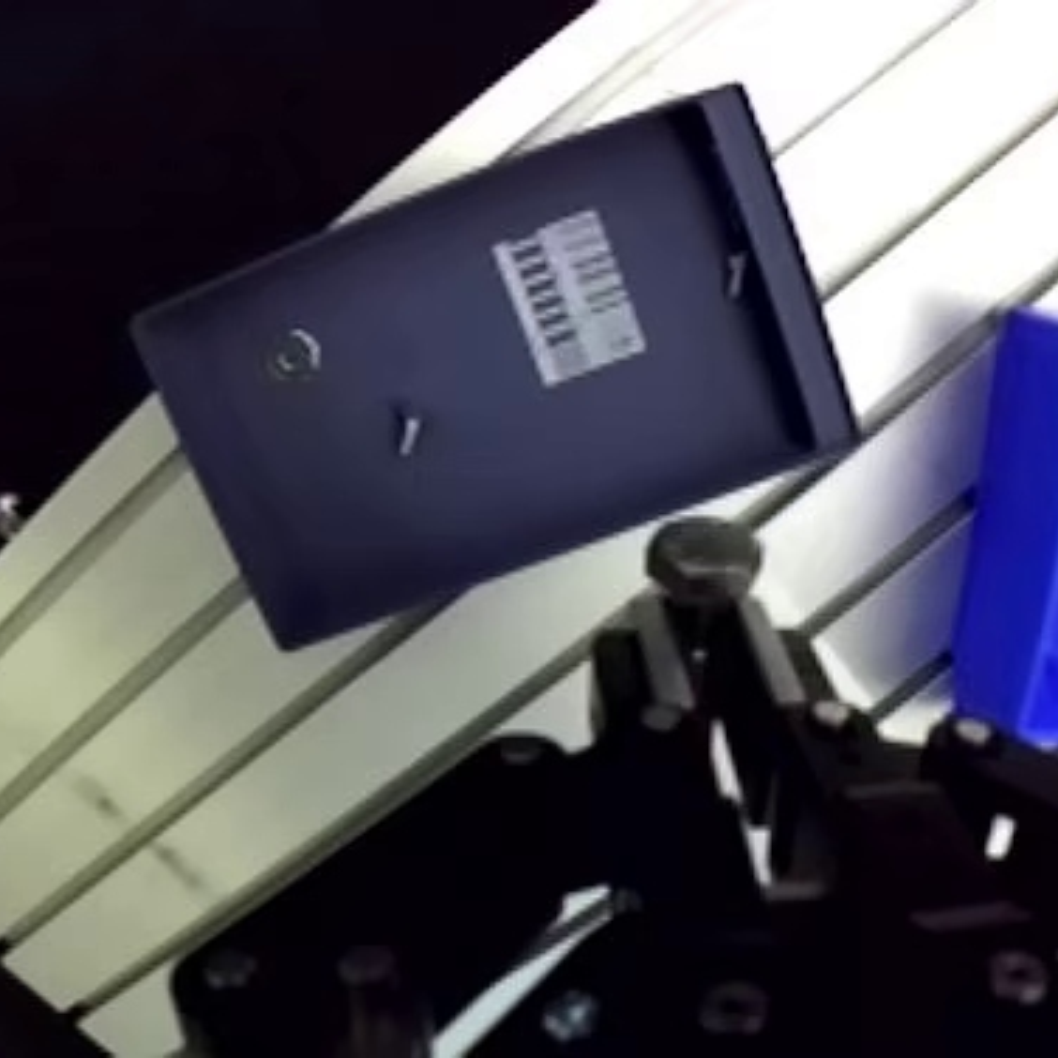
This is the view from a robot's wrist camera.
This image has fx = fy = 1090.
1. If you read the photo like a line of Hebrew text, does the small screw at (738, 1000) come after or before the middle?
before
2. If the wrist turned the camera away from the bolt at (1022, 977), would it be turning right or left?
left
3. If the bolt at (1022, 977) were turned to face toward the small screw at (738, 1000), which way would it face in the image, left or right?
left
